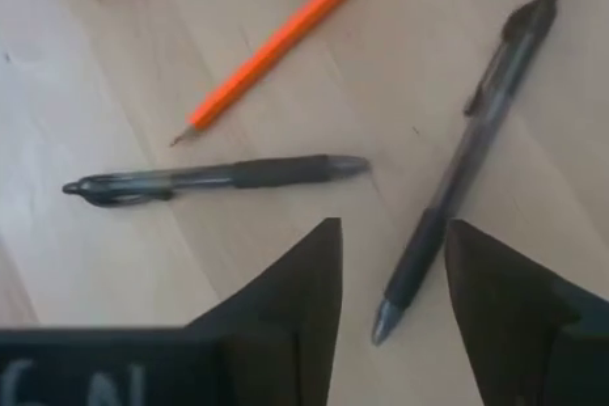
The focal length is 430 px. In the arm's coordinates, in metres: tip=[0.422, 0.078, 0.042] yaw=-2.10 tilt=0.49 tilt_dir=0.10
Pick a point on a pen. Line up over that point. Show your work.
Pen: pixel (469, 149)
Where the gripper would land: (430, 225)
Offset right in the picture: about 0.014 m
Offset up in the picture: about 0.026 m
Picture right, in the arm's axes = (cos(yaw), sin(yaw)) = (cos(-2.10), sin(-2.10)) = (-0.505, -0.863)
Picture up, in the arm's axes = (-sin(yaw), cos(yaw)) = (0.863, -0.505)
Move = offset right * picture right + offset up * picture up = 0.014 * (-0.505, -0.863) + 0.026 * (0.863, -0.505) = (0.015, -0.025) m
Goal = tip + move = (0.422, 0.078) + (0.015, -0.025) = (0.437, 0.053) m
Length of the move = sqrt(0.015^2 + (-0.025)^2) = 0.029 m
Lined up before the move (within 0.02 m)? 0.029 >= 0.02, so no
